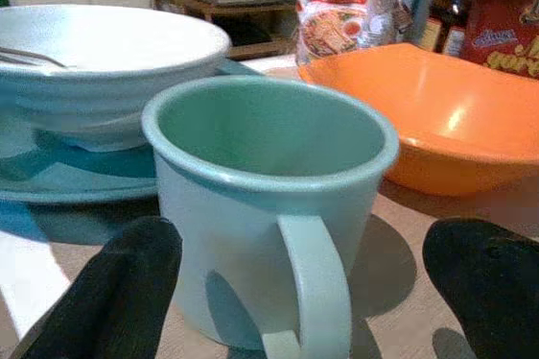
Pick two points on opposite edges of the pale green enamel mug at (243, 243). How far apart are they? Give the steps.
True size: about 10.5 cm
Edges: (219, 342), (283, 80)
Apparent size = sqrt((283 - 219)^2 + (342 - 80)^2) = 270 px
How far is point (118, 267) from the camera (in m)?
0.071
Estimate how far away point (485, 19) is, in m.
0.318
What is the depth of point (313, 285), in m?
0.087
